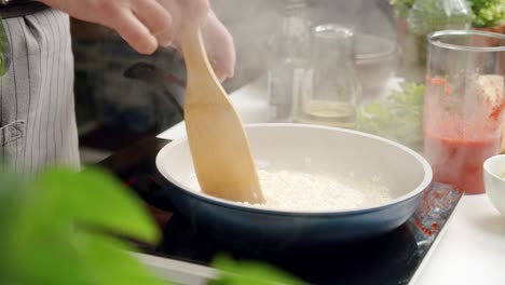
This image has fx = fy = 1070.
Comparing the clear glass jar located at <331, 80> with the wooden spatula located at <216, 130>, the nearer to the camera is the wooden spatula.
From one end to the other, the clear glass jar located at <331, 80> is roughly 0.13 m.
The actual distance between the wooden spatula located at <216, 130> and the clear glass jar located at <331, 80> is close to 0.35 m.
